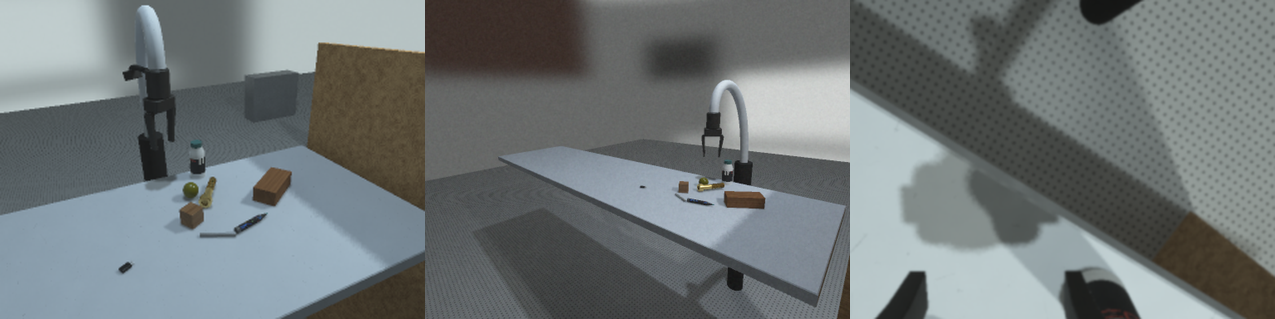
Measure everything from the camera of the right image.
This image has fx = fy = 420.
<question>Is pixel (1260,64) nearer to the point the photo was taken from than pixel (1085,264)?</question>
<answer>No</answer>
<question>What's the depth of pixel (1096,60) in this frame (cm)?</question>
<answer>101.9</answer>
<question>how far away is pixel (1050,236) from the camera in this shot
(in cm)</question>
<answer>27.8</answer>
